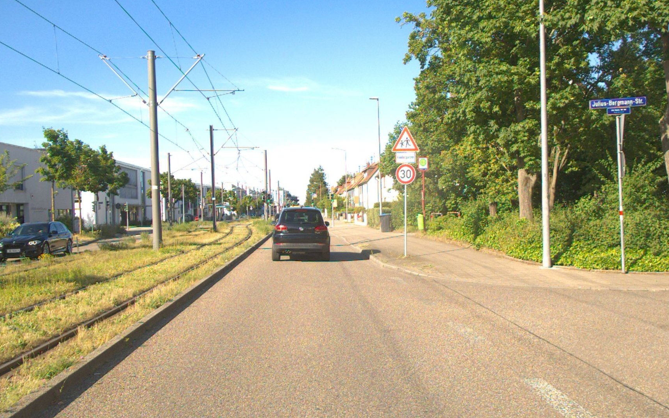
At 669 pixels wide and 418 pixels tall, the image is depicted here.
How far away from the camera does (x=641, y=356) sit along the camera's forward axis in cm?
679

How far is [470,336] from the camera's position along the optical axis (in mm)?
8042

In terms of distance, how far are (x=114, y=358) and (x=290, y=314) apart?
3.32 meters

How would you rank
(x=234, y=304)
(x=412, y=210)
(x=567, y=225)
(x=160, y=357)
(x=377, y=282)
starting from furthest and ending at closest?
(x=412, y=210), (x=567, y=225), (x=377, y=282), (x=234, y=304), (x=160, y=357)

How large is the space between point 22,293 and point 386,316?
6843mm

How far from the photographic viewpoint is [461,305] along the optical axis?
34.2ft

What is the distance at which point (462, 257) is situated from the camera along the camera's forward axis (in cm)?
1778

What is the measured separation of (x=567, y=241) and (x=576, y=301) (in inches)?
239

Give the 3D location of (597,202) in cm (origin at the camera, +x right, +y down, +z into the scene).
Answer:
(728, -17, 1755)

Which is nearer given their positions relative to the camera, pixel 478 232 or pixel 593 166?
pixel 593 166

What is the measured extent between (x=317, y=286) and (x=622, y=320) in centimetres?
611

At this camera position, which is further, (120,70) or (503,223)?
(120,70)

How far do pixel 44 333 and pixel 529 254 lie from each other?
12548 millimetres

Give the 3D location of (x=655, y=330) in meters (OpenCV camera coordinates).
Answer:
(4.13, 1.49, 8.17)

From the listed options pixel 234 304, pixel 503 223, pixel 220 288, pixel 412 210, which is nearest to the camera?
pixel 234 304

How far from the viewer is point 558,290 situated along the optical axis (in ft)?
40.1

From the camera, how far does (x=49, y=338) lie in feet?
24.9

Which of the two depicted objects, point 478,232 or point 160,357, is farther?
point 478,232

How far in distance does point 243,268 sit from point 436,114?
12.0 m

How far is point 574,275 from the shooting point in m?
14.1

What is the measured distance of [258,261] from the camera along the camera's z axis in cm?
1938

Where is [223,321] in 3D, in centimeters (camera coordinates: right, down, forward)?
(-159, 153, 898)

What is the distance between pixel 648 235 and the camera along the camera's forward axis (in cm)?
1524
